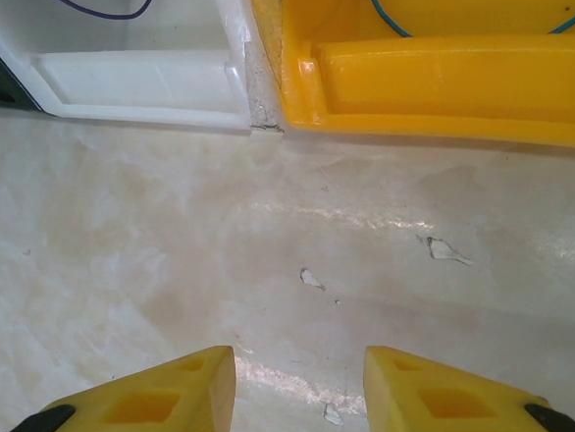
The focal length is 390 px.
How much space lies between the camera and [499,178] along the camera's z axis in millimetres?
128

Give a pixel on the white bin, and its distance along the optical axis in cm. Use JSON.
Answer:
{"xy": [130, 78], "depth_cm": 14.2}

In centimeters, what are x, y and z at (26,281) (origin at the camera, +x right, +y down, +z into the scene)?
(-15.5, 3.9, 23.1)

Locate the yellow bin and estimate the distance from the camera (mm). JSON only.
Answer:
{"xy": [444, 73], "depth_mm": 95}

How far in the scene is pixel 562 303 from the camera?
120 millimetres

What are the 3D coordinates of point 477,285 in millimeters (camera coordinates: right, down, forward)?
(65, 24, 130)

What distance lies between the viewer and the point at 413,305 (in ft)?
0.457

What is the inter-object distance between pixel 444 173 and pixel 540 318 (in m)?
0.057

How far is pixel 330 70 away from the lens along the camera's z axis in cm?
10.6

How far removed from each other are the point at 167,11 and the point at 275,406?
0.612 feet

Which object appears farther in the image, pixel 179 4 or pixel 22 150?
pixel 22 150

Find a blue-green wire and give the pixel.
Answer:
(386, 19)

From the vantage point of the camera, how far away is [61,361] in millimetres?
218

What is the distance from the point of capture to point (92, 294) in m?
0.208

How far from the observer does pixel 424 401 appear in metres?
0.067

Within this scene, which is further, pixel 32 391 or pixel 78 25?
pixel 32 391

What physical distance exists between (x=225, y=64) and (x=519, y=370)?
0.138 m

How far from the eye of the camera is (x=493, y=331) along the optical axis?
12.8 cm

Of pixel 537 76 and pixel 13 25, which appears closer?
pixel 537 76

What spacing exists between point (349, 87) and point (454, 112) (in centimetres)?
2.9
